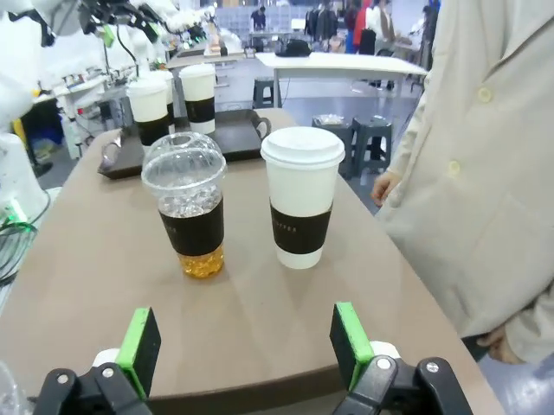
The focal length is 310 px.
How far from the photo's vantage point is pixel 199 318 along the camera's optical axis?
13.28 inches

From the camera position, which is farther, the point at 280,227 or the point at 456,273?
the point at 456,273

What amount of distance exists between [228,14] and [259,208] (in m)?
5.938

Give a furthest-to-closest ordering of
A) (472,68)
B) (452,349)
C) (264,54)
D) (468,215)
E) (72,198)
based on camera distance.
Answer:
(264,54)
(72,198)
(468,215)
(472,68)
(452,349)

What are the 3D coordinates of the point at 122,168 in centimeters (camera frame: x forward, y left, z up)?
(58.8, 31.9, 9.6)

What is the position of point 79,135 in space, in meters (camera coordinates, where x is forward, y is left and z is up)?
(2.155, 1.622, 0.651)

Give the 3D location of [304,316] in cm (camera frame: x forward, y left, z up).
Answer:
(34.0, -3.0, -11.5)

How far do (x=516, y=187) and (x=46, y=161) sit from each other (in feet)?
12.437

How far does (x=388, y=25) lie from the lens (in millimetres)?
4266

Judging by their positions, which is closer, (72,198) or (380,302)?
(380,302)

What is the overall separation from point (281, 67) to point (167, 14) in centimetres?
114.9

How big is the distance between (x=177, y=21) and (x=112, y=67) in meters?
0.691

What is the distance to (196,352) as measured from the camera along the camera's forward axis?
0.989ft

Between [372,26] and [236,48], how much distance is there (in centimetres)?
364.8

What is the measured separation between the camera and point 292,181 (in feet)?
1.041

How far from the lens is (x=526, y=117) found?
0.267 meters

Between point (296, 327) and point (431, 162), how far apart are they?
0.309 meters

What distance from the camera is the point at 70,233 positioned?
0.461 metres

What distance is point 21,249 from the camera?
0.622 meters

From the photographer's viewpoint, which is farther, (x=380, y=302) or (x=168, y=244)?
(x=168, y=244)

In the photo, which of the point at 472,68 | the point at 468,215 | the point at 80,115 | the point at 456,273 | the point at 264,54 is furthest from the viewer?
the point at 80,115

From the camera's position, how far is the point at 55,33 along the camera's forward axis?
0.384m

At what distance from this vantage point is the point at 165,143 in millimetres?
305
